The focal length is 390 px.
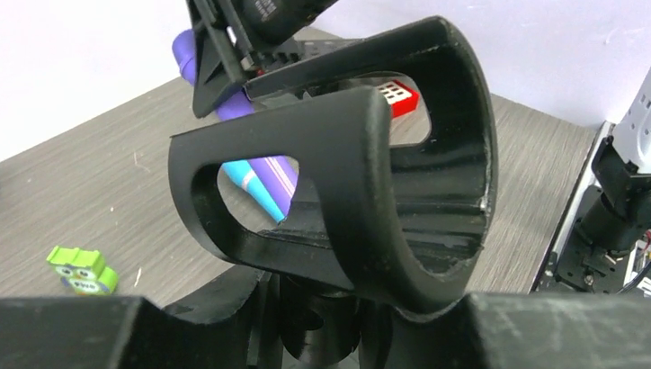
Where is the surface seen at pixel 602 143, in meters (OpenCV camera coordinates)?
(0.323, -0.048, 0.448)

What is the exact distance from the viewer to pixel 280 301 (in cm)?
10.6

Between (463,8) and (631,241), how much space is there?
19.59 inches

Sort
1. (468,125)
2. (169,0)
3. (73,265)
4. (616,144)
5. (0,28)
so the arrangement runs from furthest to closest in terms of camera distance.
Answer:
(169,0) → (0,28) → (616,144) → (73,265) → (468,125)

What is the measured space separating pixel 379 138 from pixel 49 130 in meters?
0.738

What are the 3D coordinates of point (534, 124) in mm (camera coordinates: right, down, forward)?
(377, -108, 696)

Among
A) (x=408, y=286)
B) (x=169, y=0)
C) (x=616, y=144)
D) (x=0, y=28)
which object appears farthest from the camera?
(x=169, y=0)

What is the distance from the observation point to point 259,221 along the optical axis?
1.675ft

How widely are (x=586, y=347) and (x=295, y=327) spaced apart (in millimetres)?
83

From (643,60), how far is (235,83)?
0.664 metres

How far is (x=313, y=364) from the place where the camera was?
10.6cm

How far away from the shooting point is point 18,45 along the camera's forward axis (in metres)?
0.552

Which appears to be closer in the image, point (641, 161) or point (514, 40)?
point (641, 161)

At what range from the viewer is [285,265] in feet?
0.271

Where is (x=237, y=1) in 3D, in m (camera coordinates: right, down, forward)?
(-0.072, -0.150, 0.319)

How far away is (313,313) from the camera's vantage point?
99mm

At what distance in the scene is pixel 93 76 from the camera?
2.148 ft

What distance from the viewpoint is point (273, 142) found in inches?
2.67

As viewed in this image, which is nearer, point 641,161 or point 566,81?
point 641,161

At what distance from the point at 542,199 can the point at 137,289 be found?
1.814 ft

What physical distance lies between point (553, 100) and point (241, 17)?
64.5 centimetres

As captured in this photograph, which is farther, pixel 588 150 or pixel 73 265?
pixel 588 150

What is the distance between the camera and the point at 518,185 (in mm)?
580
